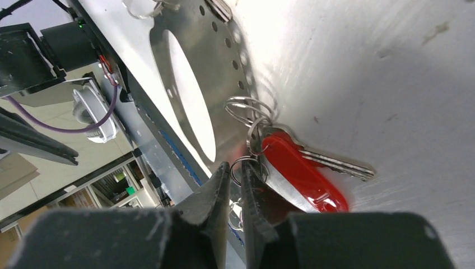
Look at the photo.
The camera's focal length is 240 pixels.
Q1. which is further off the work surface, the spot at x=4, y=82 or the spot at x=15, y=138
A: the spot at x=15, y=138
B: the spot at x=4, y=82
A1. B: the spot at x=4, y=82

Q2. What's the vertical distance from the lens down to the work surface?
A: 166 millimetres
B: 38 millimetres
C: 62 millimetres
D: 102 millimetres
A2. C: 62 millimetres

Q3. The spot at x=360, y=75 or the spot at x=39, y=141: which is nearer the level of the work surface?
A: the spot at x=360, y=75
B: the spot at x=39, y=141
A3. A: the spot at x=360, y=75

